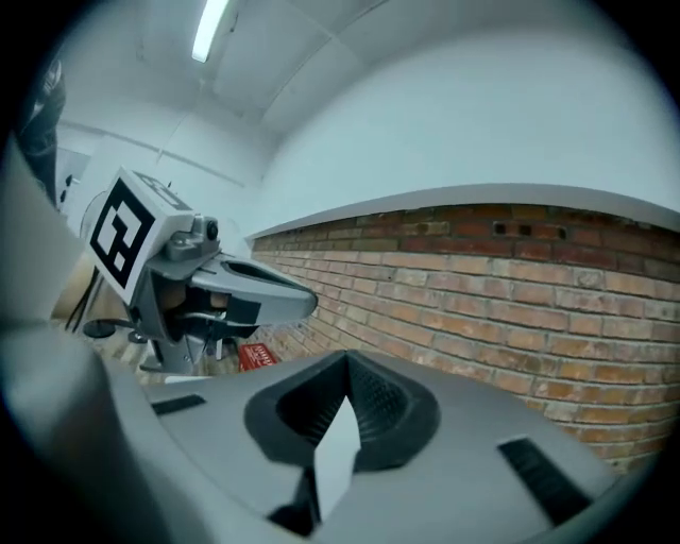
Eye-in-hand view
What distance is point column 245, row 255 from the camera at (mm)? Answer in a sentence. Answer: I'd say 1940mm.
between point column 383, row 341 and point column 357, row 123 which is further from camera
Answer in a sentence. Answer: Point column 357, row 123 is more distant.
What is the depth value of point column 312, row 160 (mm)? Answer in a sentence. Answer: The depth is 937mm.
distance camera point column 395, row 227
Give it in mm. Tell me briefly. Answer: About 591mm from the camera.
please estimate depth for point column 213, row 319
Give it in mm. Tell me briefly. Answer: 90mm.
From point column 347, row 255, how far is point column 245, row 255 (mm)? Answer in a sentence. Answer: I'd say 1801mm.
